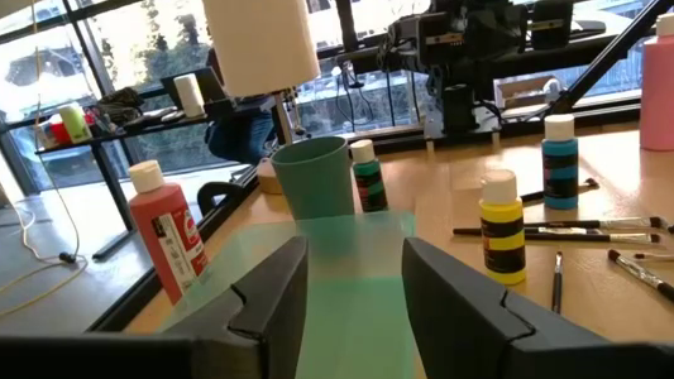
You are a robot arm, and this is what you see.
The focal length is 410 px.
Q: Turn the picture a quarter turn clockwise: would the white cap at x=144, y=172 be below or above the blue bottle at x=560, y=145?
A: Above.
Q: For an observer opposite the camera and looking at it, does the blue bottle at x=560, y=145 appear to the right of the white cap at x=144, y=172?
A: No.
